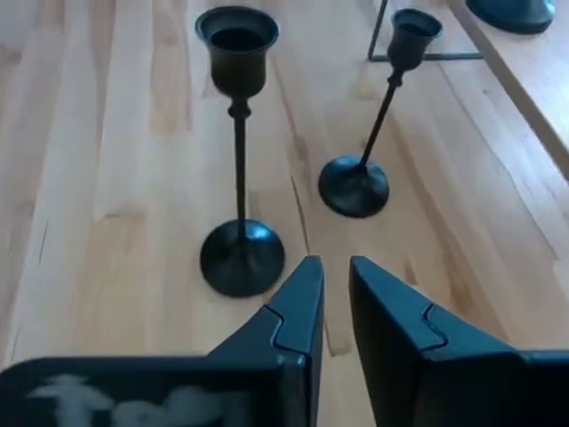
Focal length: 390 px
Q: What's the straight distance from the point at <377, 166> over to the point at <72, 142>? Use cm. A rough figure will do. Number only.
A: 29
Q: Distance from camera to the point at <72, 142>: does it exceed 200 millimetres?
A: Yes.
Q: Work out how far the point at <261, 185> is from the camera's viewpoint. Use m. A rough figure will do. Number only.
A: 0.36
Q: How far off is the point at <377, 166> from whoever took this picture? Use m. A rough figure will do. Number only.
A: 0.38
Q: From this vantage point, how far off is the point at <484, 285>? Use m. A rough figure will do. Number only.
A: 0.32
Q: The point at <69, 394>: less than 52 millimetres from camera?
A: Yes.
